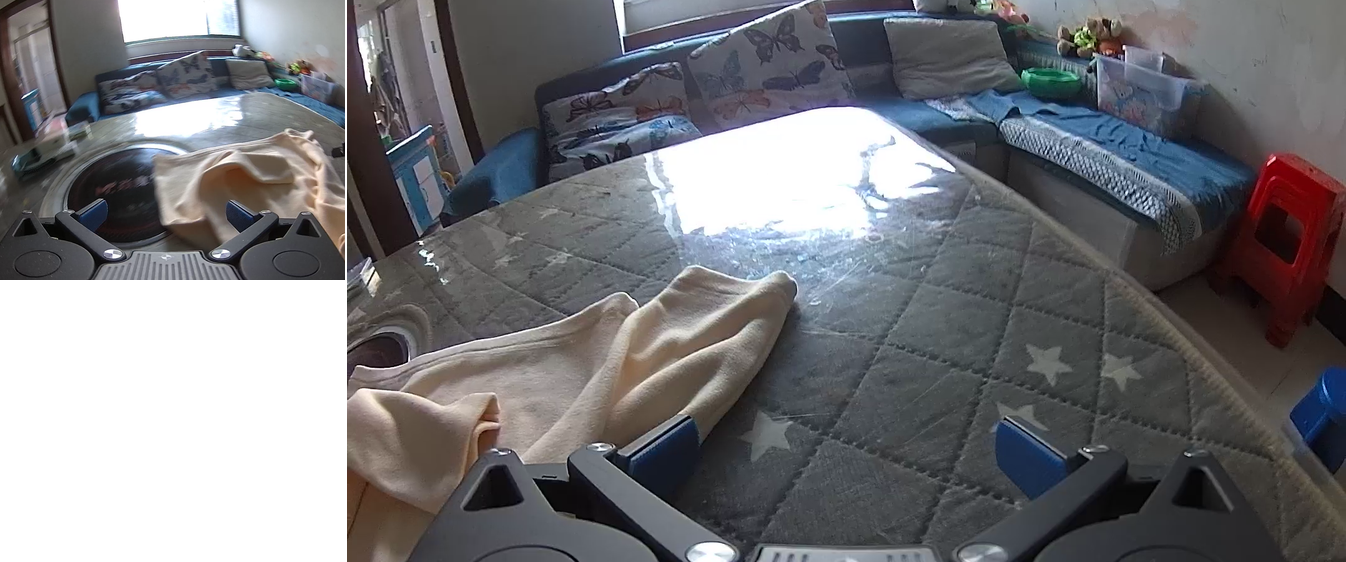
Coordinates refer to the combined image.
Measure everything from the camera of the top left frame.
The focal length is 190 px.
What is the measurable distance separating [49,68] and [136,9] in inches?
98.56

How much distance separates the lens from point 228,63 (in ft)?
6.878

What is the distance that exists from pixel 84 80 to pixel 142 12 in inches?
57.06

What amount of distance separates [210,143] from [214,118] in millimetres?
138

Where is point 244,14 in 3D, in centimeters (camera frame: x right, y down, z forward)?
(126.2, -224.8, 254.4)

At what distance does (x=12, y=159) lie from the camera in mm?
413

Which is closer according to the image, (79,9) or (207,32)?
(79,9)

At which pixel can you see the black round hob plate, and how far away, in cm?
(116, 195), 26.5 cm

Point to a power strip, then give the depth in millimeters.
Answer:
[41, 158], 359 millimeters

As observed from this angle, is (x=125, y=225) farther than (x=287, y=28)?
No

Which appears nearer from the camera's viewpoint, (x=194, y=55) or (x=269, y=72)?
(x=194, y=55)

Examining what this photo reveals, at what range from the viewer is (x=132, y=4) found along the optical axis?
220.6 centimetres

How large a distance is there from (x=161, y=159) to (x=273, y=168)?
189 millimetres

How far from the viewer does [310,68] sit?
173.1 cm

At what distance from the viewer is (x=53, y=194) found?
27.0 centimetres

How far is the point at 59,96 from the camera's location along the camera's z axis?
3.649 meters

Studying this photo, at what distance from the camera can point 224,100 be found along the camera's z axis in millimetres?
613

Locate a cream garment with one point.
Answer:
[253,187]

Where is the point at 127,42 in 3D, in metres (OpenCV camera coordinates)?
(-0.648, -1.474, 2.445)

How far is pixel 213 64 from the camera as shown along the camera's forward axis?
2.078 meters
